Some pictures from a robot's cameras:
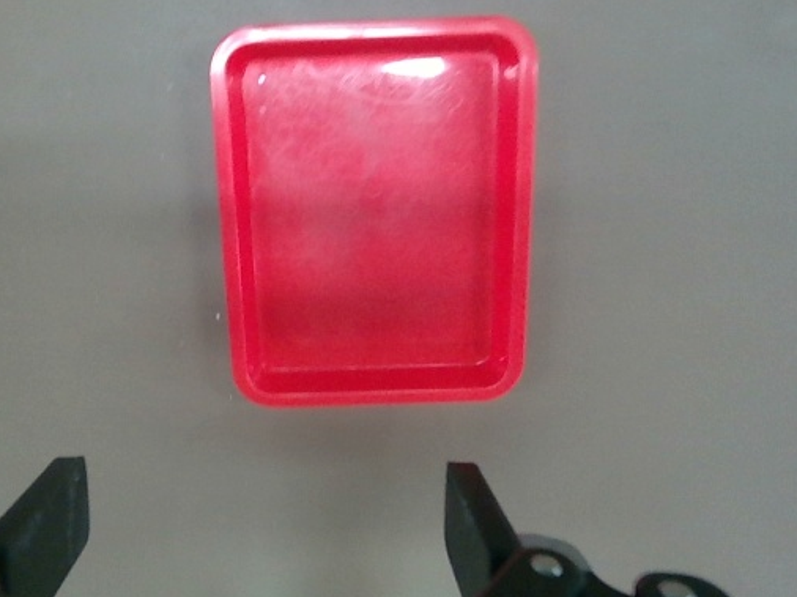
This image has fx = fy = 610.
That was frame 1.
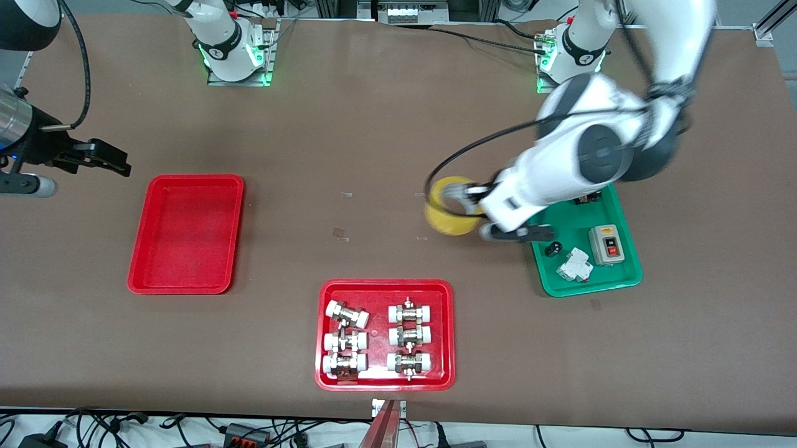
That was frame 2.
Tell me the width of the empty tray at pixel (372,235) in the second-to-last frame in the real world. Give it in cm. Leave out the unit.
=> 26.3
